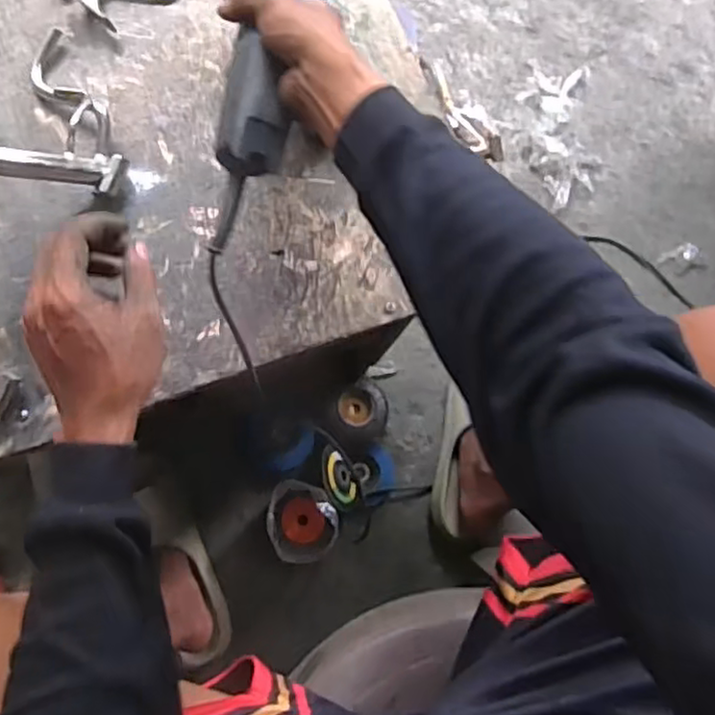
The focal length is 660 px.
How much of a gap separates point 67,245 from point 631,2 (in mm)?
1230

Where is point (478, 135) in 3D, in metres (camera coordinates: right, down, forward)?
(0.183, -0.347, 1.022)

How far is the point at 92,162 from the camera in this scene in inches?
23.01

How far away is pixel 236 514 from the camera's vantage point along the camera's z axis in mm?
997

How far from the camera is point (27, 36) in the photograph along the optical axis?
2.099ft

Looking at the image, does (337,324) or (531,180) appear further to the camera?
(531,180)

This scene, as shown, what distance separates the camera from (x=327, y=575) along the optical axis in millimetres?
998

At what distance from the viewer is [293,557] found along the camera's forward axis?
0.899 meters

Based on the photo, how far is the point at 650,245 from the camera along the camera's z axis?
1.142 metres

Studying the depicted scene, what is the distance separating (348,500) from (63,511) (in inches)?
24.61

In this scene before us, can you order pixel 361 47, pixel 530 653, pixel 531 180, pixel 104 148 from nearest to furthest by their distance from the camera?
1. pixel 530 653
2. pixel 104 148
3. pixel 361 47
4. pixel 531 180

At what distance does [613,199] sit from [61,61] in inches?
35.37

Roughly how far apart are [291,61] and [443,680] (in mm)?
552

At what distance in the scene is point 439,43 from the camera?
117.0cm

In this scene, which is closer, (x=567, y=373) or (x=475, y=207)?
(x=567, y=373)

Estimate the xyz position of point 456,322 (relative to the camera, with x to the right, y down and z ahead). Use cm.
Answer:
(5.4, -2.1, 37.5)

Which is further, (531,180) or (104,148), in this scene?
(531,180)

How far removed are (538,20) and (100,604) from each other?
1218mm

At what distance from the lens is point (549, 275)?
35.1cm

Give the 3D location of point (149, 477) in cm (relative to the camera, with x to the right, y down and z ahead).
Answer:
(-32.0, 18.0, 100.2)

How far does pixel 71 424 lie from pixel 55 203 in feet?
1.006

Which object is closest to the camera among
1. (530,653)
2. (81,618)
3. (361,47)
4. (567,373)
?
(567,373)

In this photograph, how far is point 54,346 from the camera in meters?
0.384
